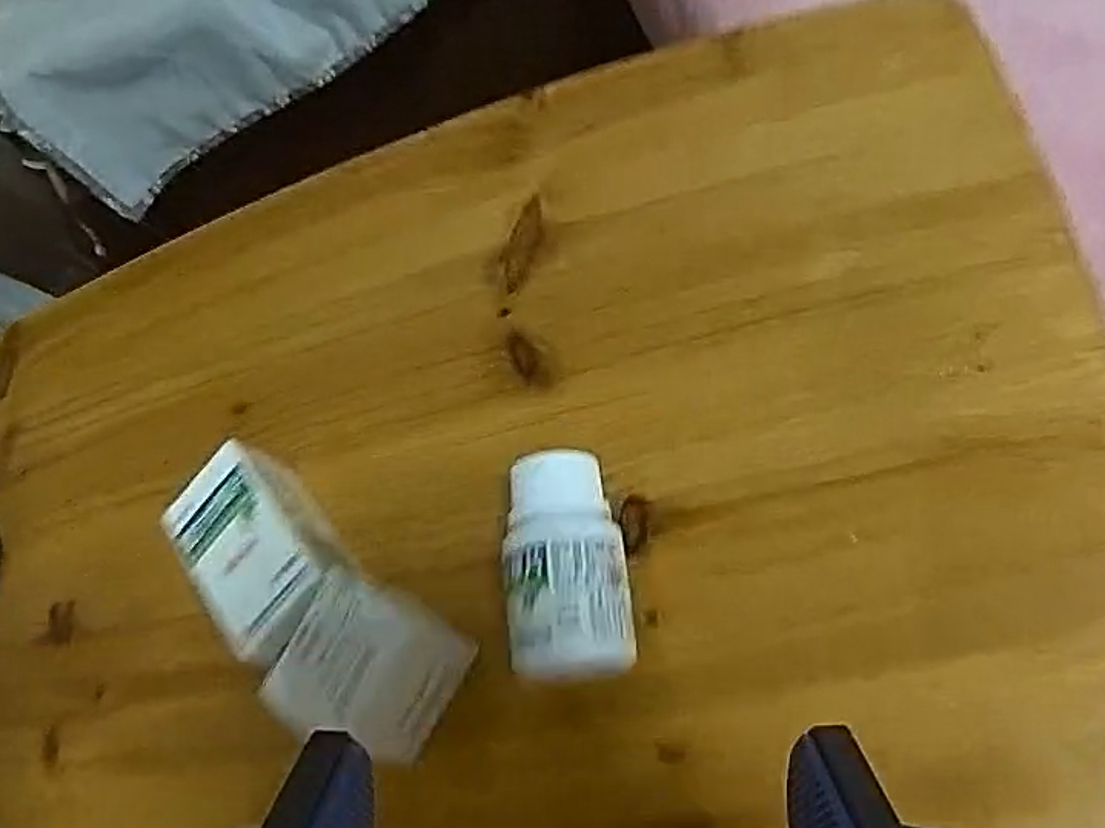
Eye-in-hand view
The length of the bottle @ <566, 575> is about 0.058 m.
Measured across, the bottle @ <566, 575> comes to 0.031 m.
